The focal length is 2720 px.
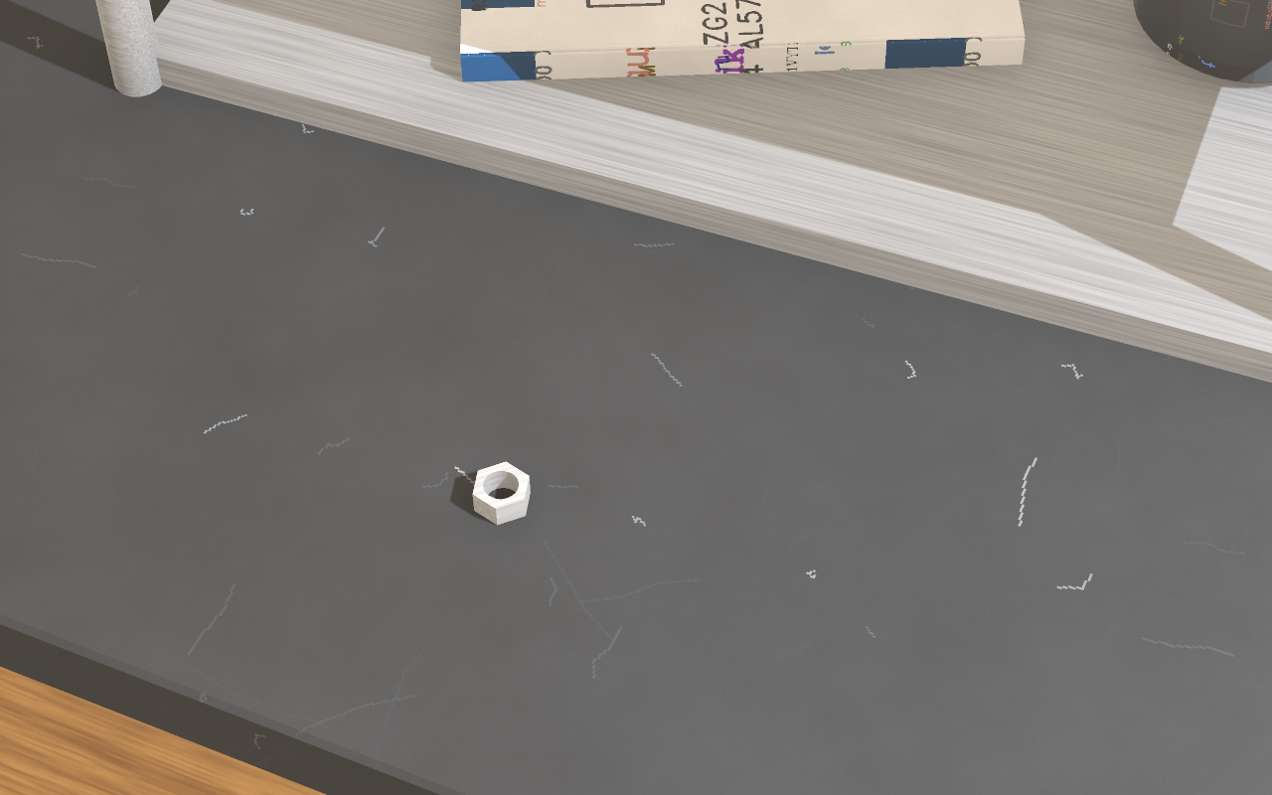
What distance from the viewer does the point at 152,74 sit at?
0.952 metres

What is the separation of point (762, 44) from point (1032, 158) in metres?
0.100

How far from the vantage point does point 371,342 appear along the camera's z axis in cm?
88.1

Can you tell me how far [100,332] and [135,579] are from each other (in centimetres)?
10.2

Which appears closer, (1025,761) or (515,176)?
(1025,761)

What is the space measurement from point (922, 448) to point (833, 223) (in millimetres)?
89

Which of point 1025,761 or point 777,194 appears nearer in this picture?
point 1025,761

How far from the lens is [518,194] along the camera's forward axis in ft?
3.028

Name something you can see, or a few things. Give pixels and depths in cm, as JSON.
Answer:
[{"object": "nut", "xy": [497, 481], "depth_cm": 83.9}]

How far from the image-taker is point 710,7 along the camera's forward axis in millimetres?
943

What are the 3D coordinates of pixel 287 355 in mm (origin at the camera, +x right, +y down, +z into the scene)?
(-112, -14, 878)

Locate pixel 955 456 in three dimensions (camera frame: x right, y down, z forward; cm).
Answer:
(10.0, 1.8, 84.7)

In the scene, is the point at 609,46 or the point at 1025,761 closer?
the point at 1025,761

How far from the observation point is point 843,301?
2.918ft

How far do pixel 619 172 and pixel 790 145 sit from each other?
0.059 metres

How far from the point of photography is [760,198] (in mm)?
901

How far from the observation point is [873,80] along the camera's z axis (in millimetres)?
936

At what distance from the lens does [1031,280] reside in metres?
0.876
